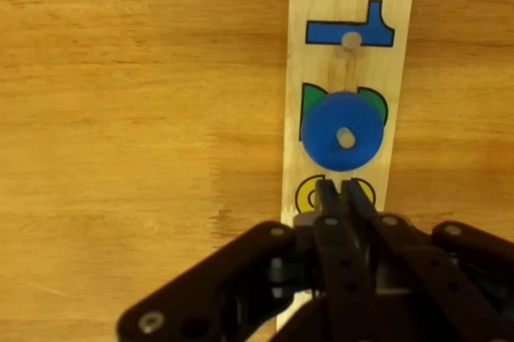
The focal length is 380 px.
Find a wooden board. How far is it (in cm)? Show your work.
Pixel: (316, 67)
Opposite edges: (285, 99), (398, 103)
Span in pixels = sqrt((398 - 285)^2 + (103 - 99)^2) = 113 px
True span ≈ 5.7 cm
Depth = focal length * true span / span in pixels = 380 * 5.7 / 113 = 19.2 cm
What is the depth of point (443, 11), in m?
0.18
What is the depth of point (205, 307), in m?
0.09
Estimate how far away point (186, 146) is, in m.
0.20
